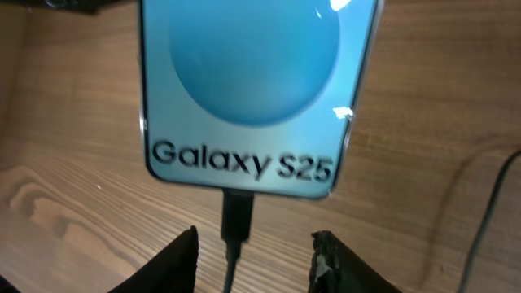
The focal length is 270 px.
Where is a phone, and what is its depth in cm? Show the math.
Position in the image: (254, 62)
Opposite edges: (142, 99), (356, 99)
Apparent size = 356 - 142 = 214 px
Physical size ≈ 6.9 cm
Distance = focal length · physical size / apparent size = 270 · 6.9 / 214 = 8.7 cm
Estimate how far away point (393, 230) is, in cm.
25.9
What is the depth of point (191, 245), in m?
0.085
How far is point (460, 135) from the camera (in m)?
0.246
